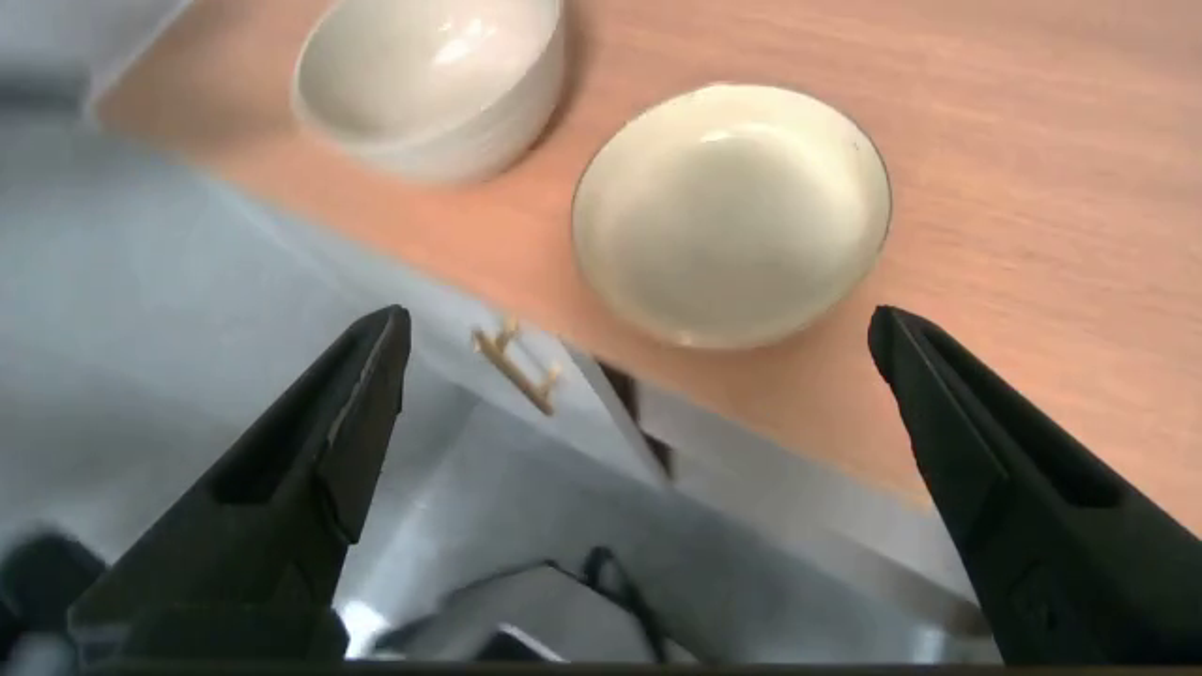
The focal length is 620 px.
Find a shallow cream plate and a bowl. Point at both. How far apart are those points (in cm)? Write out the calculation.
Shallow cream plate: at (733, 199), depth ≈ 30.6 cm
Bowl: at (427, 81), depth ≈ 39.0 cm
Difference in the image plane ≈ 20.0 cm
Depth difference = 39.0 - 30.6 = 8.4 cm
Distance = √(difference in the image plane² + depth difference²) = √(20.0² + 8.4²) = 21.7 cm
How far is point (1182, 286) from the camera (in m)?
0.24
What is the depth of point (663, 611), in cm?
94.3
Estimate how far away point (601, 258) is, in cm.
30.3
